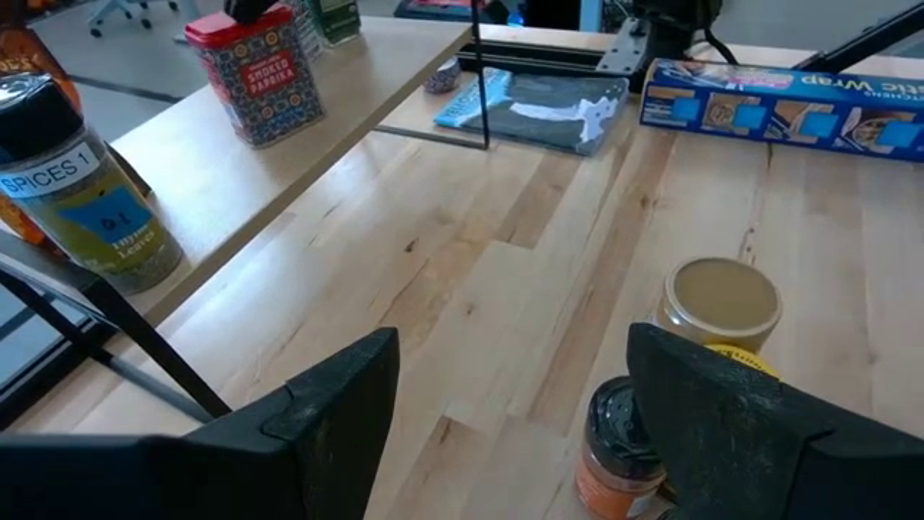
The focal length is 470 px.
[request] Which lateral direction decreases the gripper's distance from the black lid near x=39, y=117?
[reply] left
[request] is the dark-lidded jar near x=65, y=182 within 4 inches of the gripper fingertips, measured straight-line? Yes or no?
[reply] no
